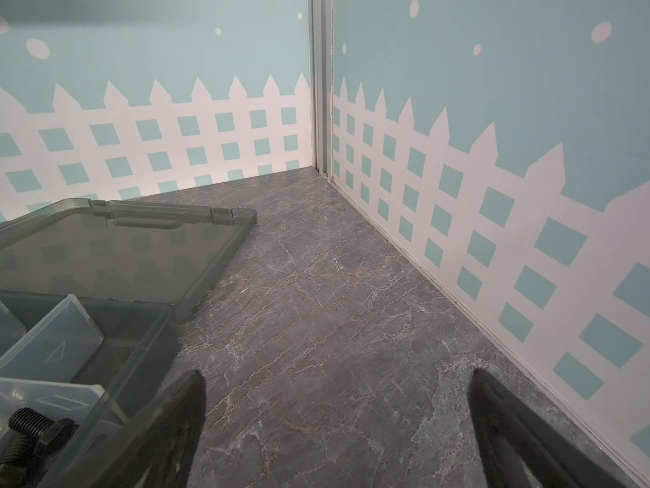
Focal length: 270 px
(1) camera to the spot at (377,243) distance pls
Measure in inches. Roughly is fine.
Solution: Around 14 in
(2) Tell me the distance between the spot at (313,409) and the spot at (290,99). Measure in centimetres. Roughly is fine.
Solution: Around 49 cm
